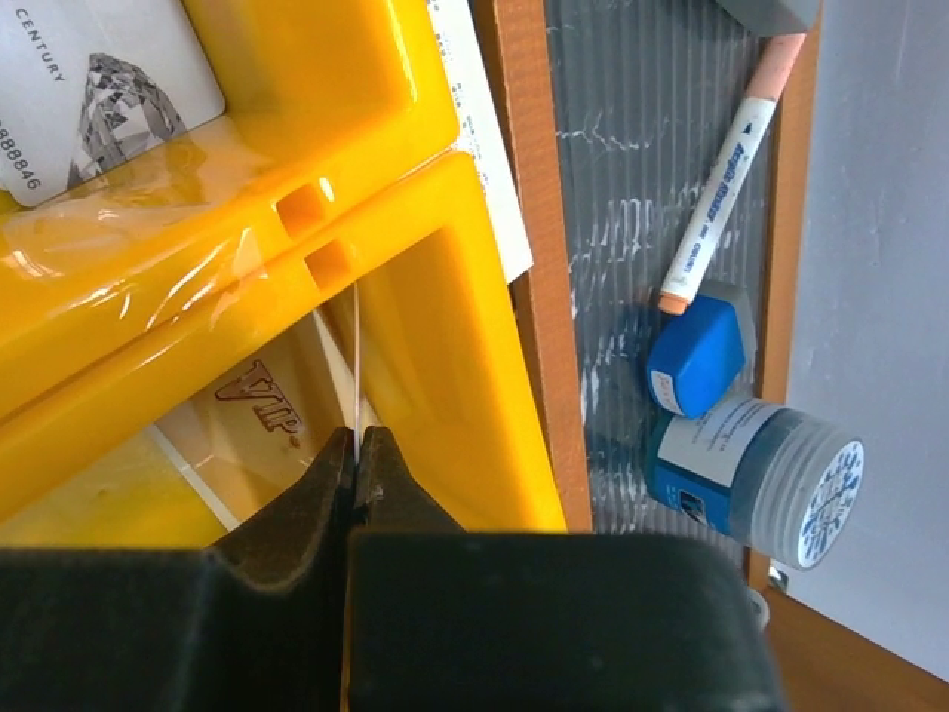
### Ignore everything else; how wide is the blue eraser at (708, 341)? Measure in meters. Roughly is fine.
Best guess: 0.06 meters.

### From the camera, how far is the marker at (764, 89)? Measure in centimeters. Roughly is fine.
Depth: 26 centimeters.

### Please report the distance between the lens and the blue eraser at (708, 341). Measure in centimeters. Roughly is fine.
The camera is 27 centimeters from the blue eraser at (708, 341).

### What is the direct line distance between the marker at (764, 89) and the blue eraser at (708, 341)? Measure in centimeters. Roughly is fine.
That's roughly 10 centimeters.

